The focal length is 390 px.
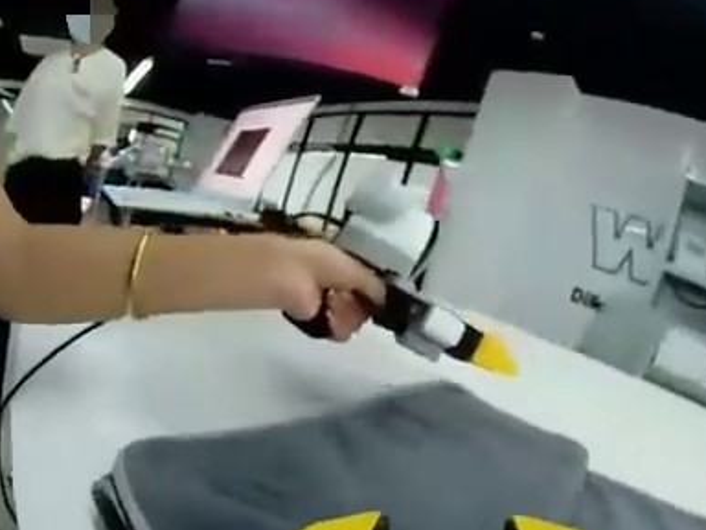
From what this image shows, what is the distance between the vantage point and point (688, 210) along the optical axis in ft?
6.247

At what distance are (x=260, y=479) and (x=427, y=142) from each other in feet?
13.848

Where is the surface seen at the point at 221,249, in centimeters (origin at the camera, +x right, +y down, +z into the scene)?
(-9.6, -1.4, 27.0)

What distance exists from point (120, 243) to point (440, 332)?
0.871ft

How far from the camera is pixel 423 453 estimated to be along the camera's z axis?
0.789ft

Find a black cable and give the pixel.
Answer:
[24,380]

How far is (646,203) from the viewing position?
216.0cm

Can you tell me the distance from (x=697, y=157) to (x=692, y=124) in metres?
0.307

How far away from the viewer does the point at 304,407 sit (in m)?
0.312

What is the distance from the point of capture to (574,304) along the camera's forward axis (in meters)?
2.428

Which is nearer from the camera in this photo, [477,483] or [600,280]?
[477,483]

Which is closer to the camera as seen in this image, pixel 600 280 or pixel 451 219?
pixel 600 280

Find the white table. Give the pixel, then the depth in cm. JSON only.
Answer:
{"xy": [190, 389], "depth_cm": 29.2}

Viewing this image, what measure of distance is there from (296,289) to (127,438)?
0.539 feet

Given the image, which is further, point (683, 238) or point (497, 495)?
point (683, 238)

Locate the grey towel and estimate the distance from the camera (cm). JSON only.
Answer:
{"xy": [447, 472], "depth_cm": 22.2}

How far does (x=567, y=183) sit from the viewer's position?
260.1 cm

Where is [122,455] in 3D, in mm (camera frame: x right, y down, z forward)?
(-114, 80, 142)

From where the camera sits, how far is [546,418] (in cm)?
39.6

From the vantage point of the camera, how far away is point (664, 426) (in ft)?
1.472
